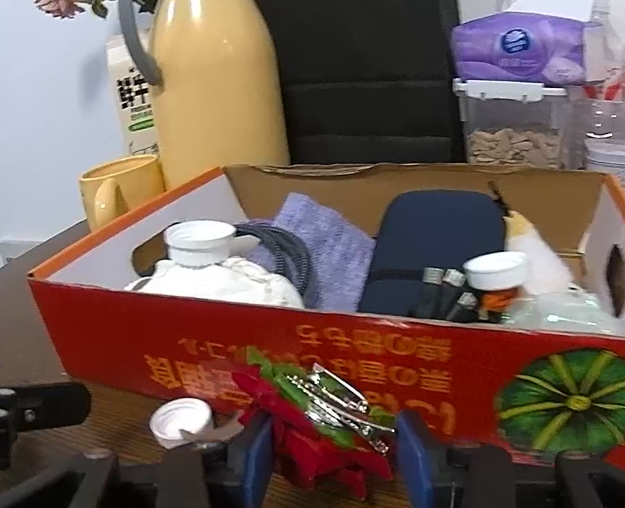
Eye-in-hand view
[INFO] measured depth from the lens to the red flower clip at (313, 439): 5.0 inches
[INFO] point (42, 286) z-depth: 10.1 inches
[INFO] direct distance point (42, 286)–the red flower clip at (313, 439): 8.0 inches
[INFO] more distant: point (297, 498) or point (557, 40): point (557, 40)
